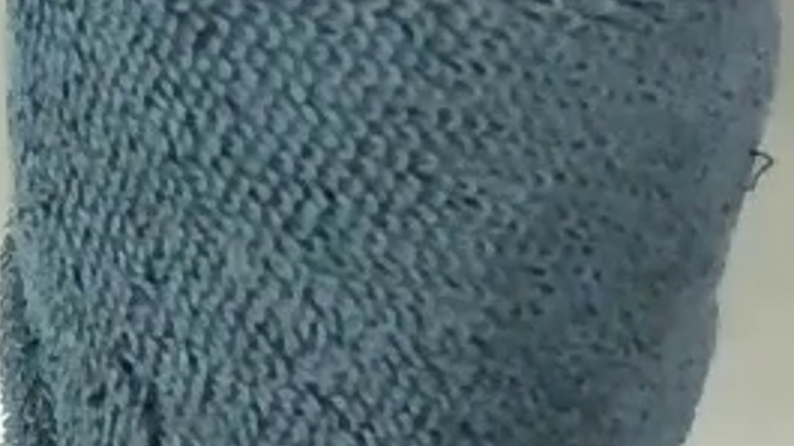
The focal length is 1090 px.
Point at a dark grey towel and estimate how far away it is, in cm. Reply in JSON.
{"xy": [379, 211], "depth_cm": 7.5}
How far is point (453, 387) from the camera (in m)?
0.08
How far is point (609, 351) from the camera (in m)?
0.08
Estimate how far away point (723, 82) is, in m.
0.08
